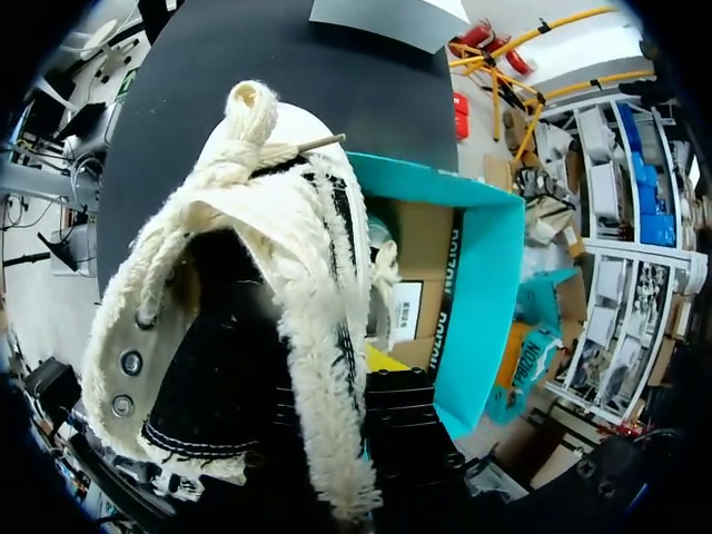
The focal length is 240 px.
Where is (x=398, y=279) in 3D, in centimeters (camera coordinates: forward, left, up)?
(29.6, -5.2, -2.0)

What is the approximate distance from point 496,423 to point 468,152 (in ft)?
6.13

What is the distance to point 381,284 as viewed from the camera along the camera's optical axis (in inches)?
11.37

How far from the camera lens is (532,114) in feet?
4.40

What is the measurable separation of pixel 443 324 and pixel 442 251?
0.14 metres

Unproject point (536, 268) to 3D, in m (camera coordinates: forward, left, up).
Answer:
(1.295, -1.253, -0.031)

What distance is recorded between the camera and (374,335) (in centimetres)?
29.2

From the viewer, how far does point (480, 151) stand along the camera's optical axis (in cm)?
133.7

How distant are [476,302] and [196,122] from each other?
542 mm

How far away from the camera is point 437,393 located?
398mm

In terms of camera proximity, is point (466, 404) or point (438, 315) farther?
point (438, 315)

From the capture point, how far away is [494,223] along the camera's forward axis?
0.32m

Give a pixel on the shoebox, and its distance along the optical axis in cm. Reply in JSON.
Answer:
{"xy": [491, 279], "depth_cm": 32.7}

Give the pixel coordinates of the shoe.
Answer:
(257, 313)

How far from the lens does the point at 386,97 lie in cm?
34.5

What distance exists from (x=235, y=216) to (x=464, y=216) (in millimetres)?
403

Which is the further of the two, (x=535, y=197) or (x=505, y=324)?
(x=535, y=197)

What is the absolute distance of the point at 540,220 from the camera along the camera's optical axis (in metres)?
1.21

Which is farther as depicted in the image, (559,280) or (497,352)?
(559,280)
